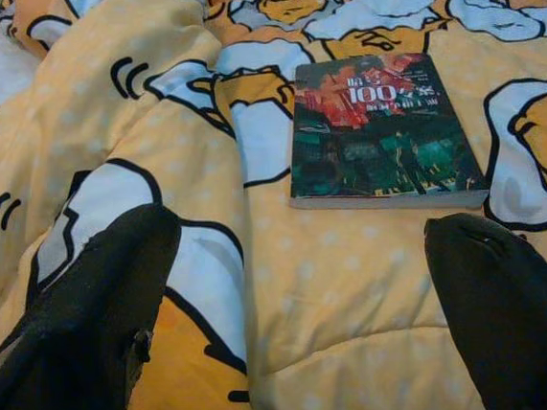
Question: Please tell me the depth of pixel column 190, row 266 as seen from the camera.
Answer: around 0.237 m

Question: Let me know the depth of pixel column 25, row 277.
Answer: around 0.250 m

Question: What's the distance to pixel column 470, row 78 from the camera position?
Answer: around 0.387 m

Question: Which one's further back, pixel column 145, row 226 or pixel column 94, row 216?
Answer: pixel column 94, row 216

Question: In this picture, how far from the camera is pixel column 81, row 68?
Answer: around 0.314 m

